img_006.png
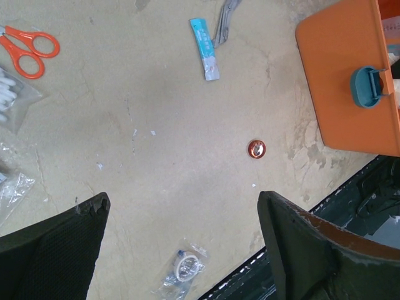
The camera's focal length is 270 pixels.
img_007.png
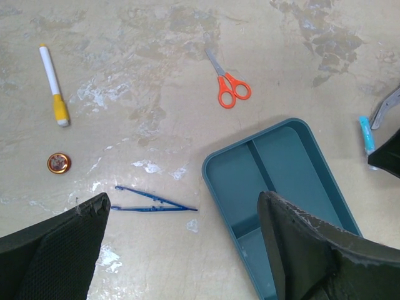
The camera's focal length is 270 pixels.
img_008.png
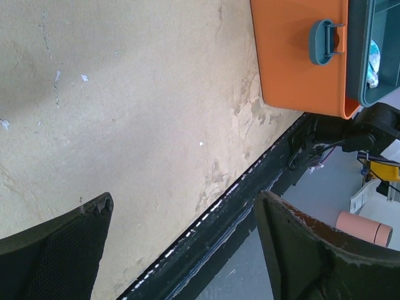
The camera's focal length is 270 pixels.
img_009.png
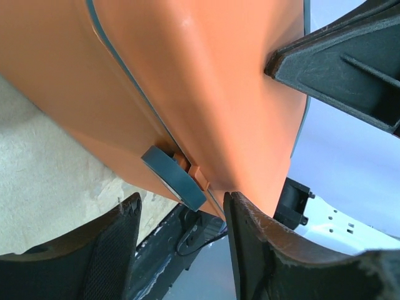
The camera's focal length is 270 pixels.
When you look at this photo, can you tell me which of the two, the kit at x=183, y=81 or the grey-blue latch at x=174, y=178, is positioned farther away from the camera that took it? My answer is the grey-blue latch.
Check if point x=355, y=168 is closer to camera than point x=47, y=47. no
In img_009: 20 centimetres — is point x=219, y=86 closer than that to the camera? yes
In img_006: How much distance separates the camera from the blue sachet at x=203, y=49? The depth is 33.4 centimetres.
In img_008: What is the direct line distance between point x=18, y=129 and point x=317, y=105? Close to 33.9 centimetres.
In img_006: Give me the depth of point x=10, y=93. That's 25.6 centimetres.
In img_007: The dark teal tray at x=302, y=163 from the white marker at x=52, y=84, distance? Approximately 34.8 centimetres.
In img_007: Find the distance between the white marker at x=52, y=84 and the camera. Maybe 34.3 centimetres.
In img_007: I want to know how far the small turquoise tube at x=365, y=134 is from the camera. Roughly 38.0 centimetres from the viewpoint.
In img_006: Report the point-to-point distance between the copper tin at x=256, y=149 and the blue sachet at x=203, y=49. The distance is about 15.2 centimetres.
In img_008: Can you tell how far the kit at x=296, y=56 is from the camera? Maybe 34.5 centimetres.
